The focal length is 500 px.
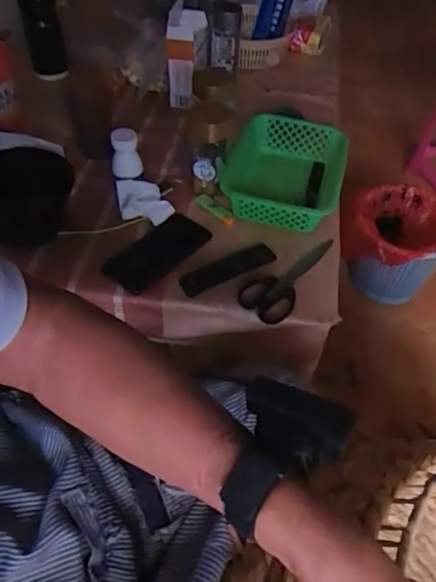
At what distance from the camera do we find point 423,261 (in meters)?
1.070

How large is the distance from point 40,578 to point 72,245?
46.0cm

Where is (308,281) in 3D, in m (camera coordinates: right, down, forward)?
(0.132, -0.014, 0.728)

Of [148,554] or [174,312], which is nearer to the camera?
[148,554]

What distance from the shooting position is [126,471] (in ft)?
1.658

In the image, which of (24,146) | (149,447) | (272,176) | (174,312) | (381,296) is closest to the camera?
(149,447)

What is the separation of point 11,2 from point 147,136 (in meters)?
0.378

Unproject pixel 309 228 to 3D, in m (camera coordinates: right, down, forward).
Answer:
(0.143, -0.097, 0.773)

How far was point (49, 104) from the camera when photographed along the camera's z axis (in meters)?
1.104

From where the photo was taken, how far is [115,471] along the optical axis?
1.650 ft

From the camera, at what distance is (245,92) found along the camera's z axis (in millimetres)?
1058

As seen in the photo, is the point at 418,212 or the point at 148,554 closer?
the point at 148,554

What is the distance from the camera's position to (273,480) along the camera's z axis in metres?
0.285

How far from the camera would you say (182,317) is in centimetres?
70.7

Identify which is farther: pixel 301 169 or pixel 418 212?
pixel 418 212

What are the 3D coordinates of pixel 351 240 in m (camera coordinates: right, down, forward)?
(0.315, -0.120, 1.173)

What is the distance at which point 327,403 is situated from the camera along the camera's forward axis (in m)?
0.323

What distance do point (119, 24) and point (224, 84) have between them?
0.399 meters

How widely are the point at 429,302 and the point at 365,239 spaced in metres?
0.253

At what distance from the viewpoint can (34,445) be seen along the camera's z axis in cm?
49.8

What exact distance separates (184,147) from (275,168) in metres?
0.167

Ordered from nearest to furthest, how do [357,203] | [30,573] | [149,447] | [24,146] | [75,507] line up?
[149,447] → [30,573] → [75,507] → [24,146] → [357,203]
